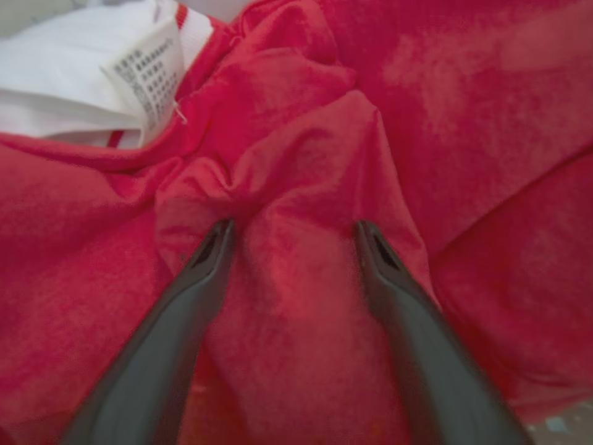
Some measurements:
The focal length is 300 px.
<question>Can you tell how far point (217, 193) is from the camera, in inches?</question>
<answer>4.0in</answer>
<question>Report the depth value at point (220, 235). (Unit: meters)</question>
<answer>0.100m</answer>
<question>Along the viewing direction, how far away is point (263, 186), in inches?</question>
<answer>3.9in</answer>
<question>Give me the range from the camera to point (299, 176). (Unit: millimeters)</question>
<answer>102mm</answer>
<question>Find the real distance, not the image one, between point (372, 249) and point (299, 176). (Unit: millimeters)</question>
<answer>34mm</answer>
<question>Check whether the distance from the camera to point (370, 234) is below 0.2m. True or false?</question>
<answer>true</answer>
